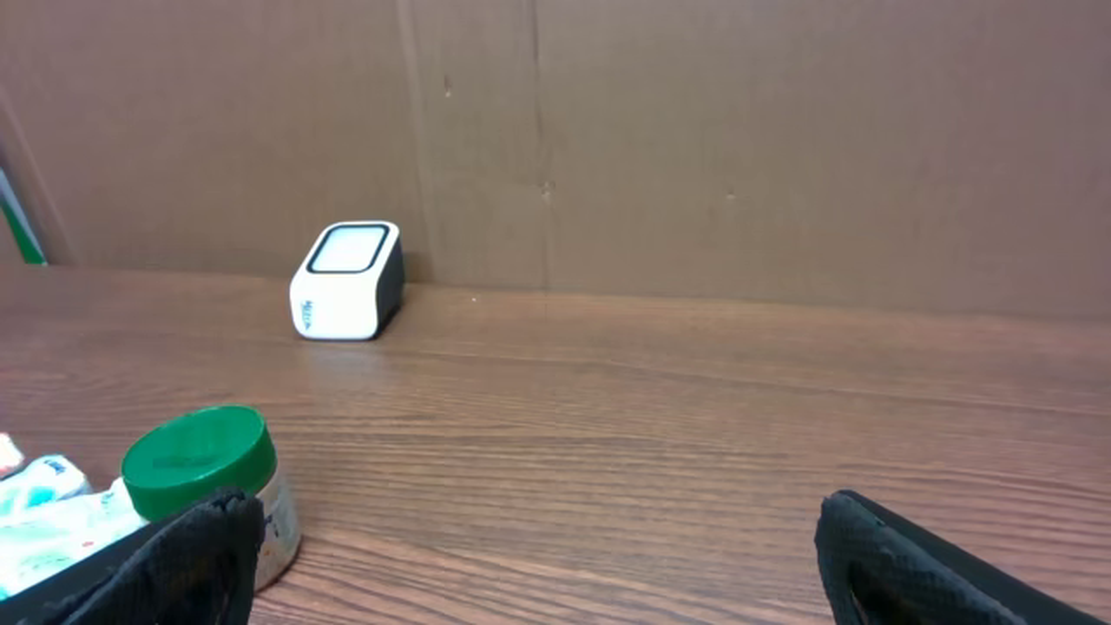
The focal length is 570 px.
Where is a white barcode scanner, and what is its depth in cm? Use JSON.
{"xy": [349, 280], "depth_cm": 54.9}
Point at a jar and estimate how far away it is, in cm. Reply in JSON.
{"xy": [205, 452], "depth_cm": 27.9}
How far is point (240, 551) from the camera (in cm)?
8.9
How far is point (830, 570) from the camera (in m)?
0.090
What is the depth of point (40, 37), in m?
0.714
